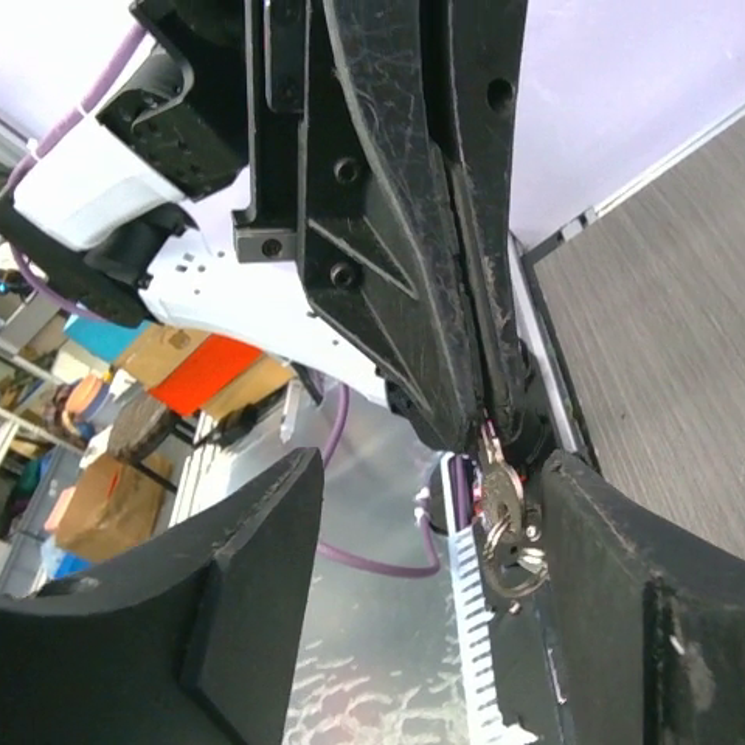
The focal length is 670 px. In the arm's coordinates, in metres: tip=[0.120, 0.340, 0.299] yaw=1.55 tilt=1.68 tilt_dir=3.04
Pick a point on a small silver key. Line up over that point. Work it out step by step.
Small silver key: at (500, 481)
Where the gripper would land: right of the picture
Error right in the picture: about 0.011 m (as if seen from straight overhead; perspective puts the point's pixel left of the landing spot)
Error up in the picture: about -0.003 m
Picture right, in the arm's axes = (cos(yaw), sin(yaw)) = (cos(1.55), sin(1.55)) = (0.021, 1.000)
Picture up, in the arm's axes = (-sin(yaw), cos(yaw)) = (-1.000, 0.021)
Move = error right * picture right + error up * picture up = 0.011 * (0.021, 1.000) + (-0.003) * (-1.000, 0.021) = (0.003, 0.011) m
New position = tip + move = (0.120, 0.340) + (0.003, 0.011) = (0.123, 0.351) m
Length of the move = sqrt(0.003^2 + 0.011^2) = 0.011 m
Already lined up (within 0.02 m)? 0.011 < 0.02, so yes
